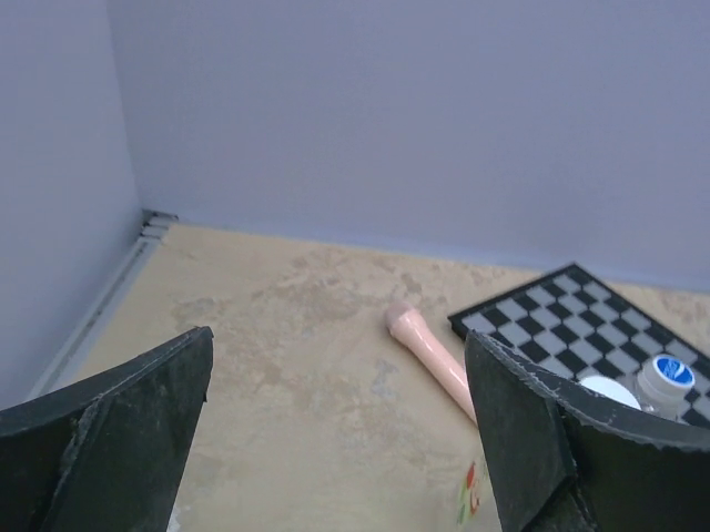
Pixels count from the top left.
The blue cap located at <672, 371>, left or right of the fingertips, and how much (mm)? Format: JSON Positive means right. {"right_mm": 240}
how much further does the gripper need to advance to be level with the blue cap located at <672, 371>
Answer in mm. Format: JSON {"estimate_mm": 73}
